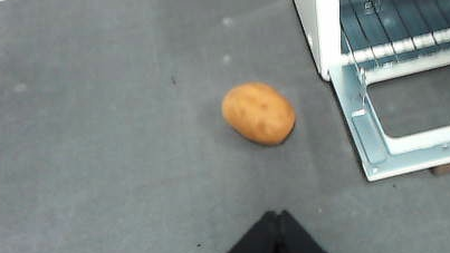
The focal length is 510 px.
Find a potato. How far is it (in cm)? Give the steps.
Location: (258, 112)
Endpoints: (230, 90), (287, 135)
Size in the image = sqrt((287 - 230)^2 + (135 - 90)^2) = 73 px
Physical size ≈ 8.7 cm
Depth = focal length * physical size / size in the image = 510 * 8.7 / 73 = 60.8 cm
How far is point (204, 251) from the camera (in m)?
0.529
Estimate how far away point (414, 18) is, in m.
0.635
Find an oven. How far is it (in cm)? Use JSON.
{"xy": [447, 3], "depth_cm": 64.9}
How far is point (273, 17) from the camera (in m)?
0.726
